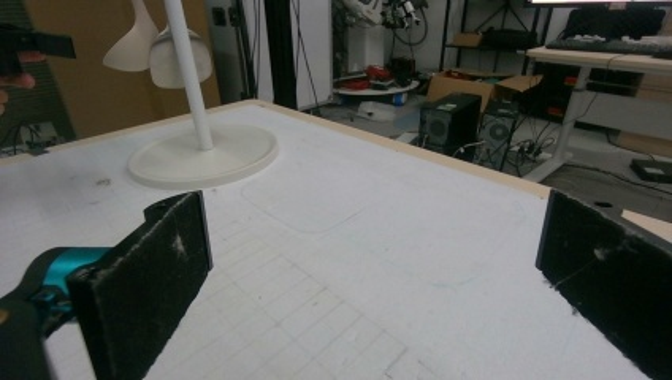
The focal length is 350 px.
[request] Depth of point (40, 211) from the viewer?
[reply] The range from the camera to point (40, 211) is 39.0cm.
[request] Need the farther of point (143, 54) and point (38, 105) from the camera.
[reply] Checking point (143, 54) against point (38, 105), the farther from the camera turns out to be point (38, 105).
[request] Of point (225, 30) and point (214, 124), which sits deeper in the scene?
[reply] Between point (225, 30) and point (214, 124), the one lying at greater depth is point (225, 30).
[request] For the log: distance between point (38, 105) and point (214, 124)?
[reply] From point (38, 105) to point (214, 124) it is 209.5cm.
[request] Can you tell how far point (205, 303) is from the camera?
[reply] Point (205, 303) is at a depth of 26.3cm.
